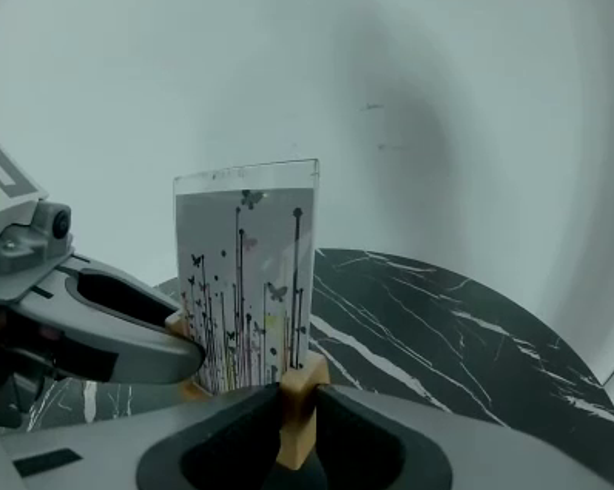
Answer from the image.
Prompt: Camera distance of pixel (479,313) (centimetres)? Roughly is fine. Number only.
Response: 27

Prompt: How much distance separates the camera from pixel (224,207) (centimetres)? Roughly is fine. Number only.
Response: 11

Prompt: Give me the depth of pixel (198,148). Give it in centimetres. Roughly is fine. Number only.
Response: 48

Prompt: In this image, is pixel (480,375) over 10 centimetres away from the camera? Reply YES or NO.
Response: YES

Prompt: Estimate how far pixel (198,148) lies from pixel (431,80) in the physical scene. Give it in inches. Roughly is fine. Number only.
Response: 19

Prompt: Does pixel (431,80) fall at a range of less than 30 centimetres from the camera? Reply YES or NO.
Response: NO

